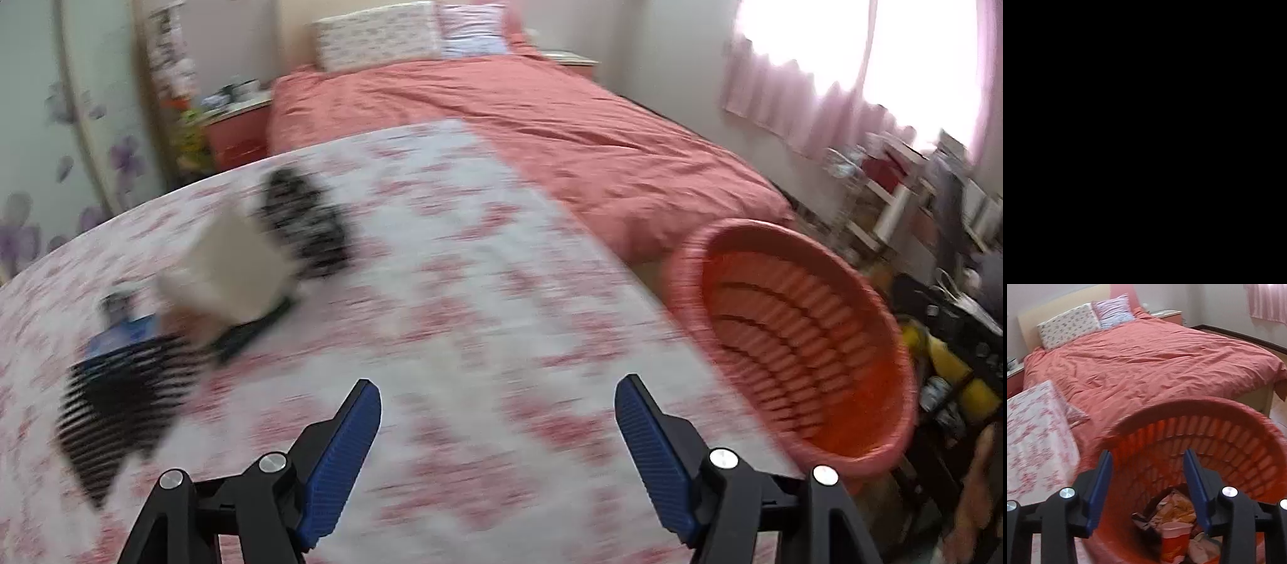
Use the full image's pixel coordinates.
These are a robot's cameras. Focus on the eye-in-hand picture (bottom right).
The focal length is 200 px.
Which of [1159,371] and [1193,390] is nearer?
[1193,390]

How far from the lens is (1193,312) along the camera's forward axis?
2785 mm

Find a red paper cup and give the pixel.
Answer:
[1174, 543]

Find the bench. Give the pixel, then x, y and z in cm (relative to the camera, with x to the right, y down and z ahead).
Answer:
[1026,429], at (-23.3, 1.5, 33.8)

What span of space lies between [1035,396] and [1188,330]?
141.6 cm

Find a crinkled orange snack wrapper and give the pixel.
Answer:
[1176,507]

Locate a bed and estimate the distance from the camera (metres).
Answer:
(1150, 364), 1.090 metres

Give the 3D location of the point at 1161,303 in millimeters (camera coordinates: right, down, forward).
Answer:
(210, -1736, 2494)

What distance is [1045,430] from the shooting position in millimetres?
322

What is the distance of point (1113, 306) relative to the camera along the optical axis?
6.813 ft

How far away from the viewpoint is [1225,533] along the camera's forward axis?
6.3 cm

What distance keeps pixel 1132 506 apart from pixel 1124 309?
7.754 feet

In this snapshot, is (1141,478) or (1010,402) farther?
(1010,402)

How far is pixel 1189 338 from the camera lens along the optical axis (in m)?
1.31

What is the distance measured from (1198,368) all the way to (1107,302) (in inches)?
71.17

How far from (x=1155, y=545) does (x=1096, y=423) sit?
0.49 metres

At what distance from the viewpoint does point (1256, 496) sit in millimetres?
275

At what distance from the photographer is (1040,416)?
364 mm

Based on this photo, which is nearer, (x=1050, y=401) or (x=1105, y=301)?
(x=1050, y=401)

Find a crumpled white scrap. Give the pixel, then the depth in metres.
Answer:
(1198, 551), 0.326 metres

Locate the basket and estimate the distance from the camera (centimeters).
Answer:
(1247, 429), 28.1 centimeters

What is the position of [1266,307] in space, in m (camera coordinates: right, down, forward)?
(1.435, -1.352, 1.764)

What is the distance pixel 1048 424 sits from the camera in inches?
13.22
